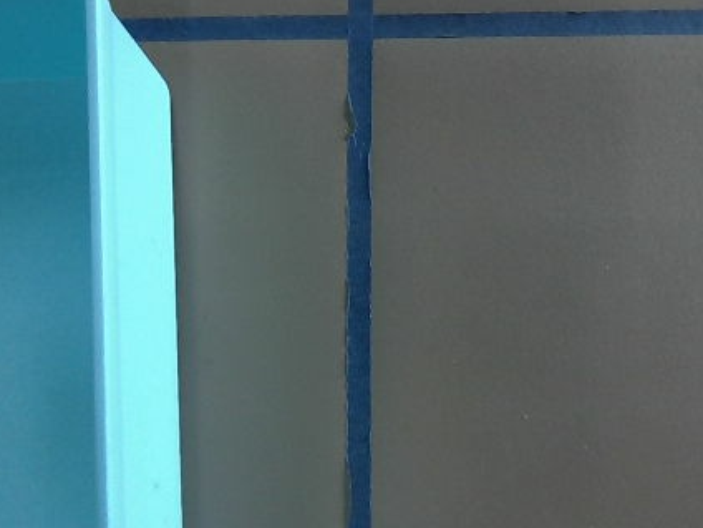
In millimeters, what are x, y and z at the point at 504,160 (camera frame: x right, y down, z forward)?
(64, -43, 315)

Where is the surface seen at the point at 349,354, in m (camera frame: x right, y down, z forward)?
(-0.001, 0.037, 0.320)

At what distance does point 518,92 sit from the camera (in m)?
0.314

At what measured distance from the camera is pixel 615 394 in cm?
31.4

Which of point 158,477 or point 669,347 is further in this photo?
point 669,347

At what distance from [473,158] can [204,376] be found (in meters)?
0.144

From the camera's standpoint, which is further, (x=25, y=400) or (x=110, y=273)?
(x=25, y=400)

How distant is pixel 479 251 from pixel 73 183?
172mm

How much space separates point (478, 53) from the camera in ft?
1.034

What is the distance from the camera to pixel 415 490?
319 mm

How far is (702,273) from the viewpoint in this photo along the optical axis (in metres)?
0.312

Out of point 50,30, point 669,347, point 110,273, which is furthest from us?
point 669,347

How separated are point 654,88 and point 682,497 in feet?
0.548

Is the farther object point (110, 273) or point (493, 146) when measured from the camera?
point (493, 146)

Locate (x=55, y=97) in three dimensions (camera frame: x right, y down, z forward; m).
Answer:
(-0.124, -0.070, 0.322)

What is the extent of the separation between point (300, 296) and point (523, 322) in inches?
3.64

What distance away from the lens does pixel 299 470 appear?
0.321 metres

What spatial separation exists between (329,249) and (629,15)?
0.157 m

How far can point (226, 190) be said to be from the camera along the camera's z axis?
32.1 centimetres

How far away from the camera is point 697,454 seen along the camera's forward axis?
313mm

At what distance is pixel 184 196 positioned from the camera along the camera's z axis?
0.322 m

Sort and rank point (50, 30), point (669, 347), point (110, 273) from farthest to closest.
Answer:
point (669, 347)
point (50, 30)
point (110, 273)

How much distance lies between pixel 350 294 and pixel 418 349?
0.118ft
